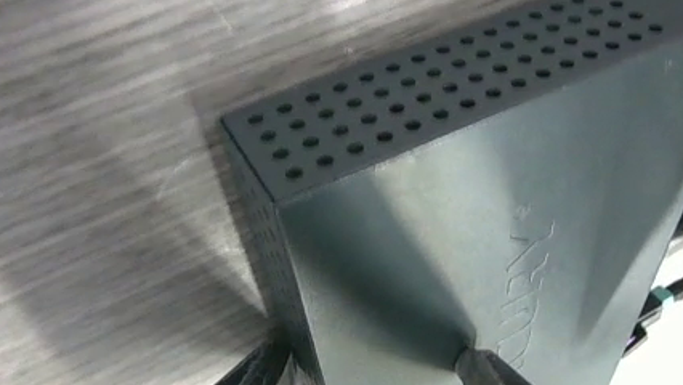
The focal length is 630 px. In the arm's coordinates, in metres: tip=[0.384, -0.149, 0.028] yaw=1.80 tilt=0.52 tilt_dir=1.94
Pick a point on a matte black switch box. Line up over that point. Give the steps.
Matte black switch box: at (480, 185)
Going straight down, the gripper lands at: (380, 353)
Gap right in the image ≈ 0.012 m
Gap up in the image ≈ 0.054 m
Image right, in the arm's axes = (cos(yaw), sin(yaw)) = (cos(1.80), sin(1.80)) = (-0.227, 0.974)
Image up, in the arm's axes = (-sin(yaw), cos(yaw)) = (-0.974, -0.227)
Move = gap right × image right + gap up × image up = 0.012 × (-0.227, 0.974) + 0.054 × (-0.974, -0.227) = (-0.055, -0.001) m
Target = tip + move = (0.384, -0.149) + (-0.055, -0.001) = (0.329, -0.150) m
Distance to move = √((-0.055)² + (-0.001)²) = 0.055 m
Lined up before moving (within 0.02 m)? 0.055 ≥ 0.02, so no
